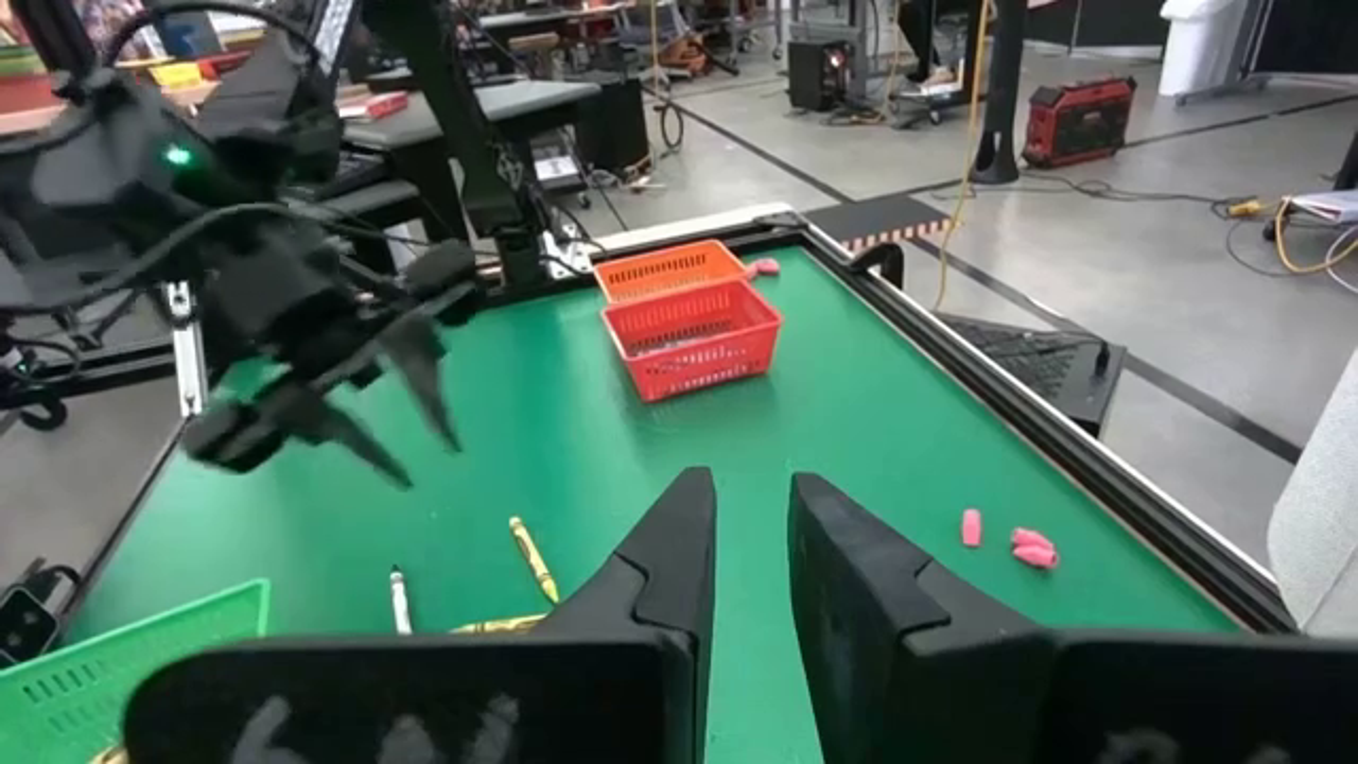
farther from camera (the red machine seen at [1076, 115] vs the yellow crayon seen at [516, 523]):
the red machine
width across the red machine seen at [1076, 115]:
50.6 centimetres
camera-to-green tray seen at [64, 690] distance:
40.0 centimetres
